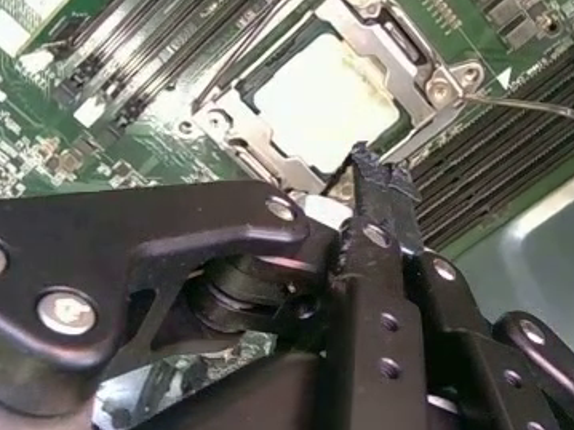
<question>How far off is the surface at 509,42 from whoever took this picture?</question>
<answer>about 0.224 m</answer>
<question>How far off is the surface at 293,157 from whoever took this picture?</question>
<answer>about 0.244 m</answer>
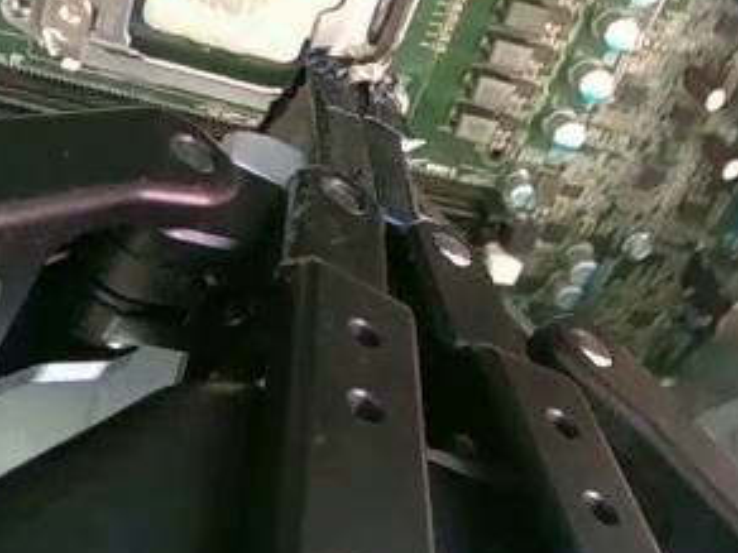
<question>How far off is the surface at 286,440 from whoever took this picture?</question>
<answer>about 0.076 m</answer>
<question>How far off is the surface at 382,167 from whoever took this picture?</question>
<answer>about 0.140 m</answer>
